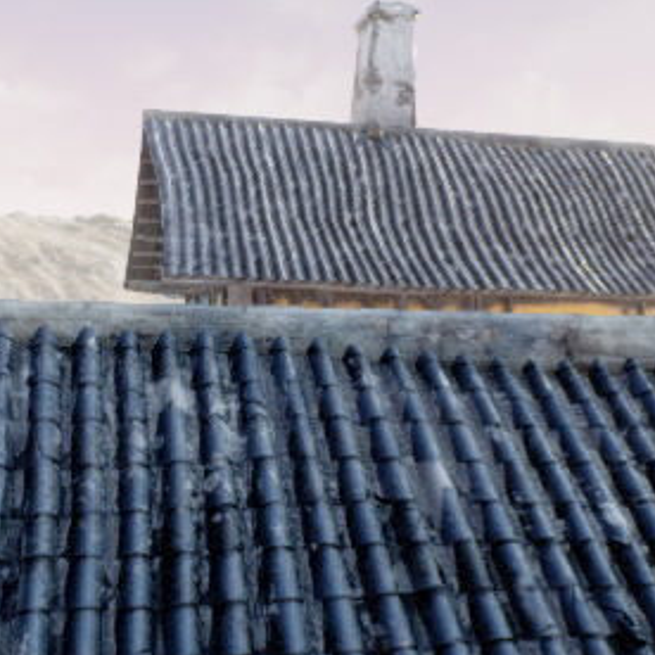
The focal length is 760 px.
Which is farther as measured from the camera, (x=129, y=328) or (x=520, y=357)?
(x=520, y=357)

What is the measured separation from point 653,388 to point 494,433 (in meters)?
1.05

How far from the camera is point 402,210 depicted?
1371 cm

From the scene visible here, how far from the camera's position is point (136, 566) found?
273 cm

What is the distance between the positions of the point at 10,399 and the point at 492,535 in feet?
6.82

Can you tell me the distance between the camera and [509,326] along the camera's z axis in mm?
4048

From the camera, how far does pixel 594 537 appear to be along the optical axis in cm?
349

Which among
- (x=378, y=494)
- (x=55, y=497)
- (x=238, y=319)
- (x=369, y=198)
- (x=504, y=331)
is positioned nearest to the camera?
(x=55, y=497)

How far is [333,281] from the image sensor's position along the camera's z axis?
11.9 meters

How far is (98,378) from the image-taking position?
315cm

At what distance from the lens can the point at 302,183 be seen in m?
13.3

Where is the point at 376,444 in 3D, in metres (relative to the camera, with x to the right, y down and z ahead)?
(0.19, 0.52, 3.41)

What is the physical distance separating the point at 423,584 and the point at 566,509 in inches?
32.1

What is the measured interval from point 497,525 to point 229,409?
1.21 metres

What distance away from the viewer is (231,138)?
13456 millimetres

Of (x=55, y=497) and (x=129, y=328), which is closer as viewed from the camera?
(x=55, y=497)

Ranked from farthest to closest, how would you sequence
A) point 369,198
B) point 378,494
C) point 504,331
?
point 369,198
point 504,331
point 378,494

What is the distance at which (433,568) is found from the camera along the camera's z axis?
3.11m

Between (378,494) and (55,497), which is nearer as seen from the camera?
(55,497)

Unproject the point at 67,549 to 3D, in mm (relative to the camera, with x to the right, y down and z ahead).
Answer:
(-983, 845, 2713)

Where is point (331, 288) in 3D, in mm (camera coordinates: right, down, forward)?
(-29, -585, 12056)

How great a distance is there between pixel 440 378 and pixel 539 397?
20.5 inches

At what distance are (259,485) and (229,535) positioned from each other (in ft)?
0.86
